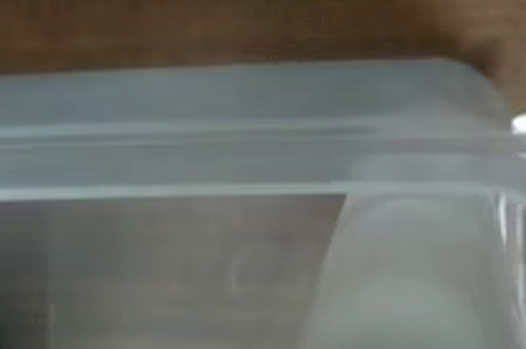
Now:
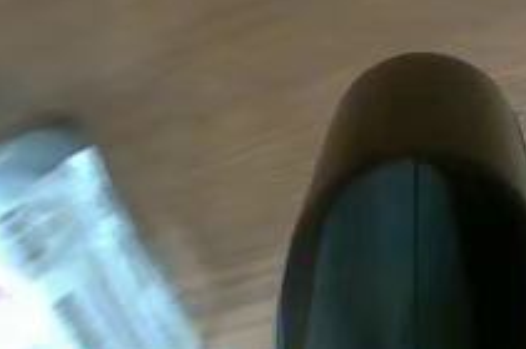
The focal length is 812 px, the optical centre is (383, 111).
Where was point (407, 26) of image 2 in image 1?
out of view
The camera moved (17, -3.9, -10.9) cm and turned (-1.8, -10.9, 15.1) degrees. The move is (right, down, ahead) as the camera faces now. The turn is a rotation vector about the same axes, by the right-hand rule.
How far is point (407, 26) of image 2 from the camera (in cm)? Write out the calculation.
Match in image 1: out of view, so can't triangulate
Depth by eye: about 26.9 cm
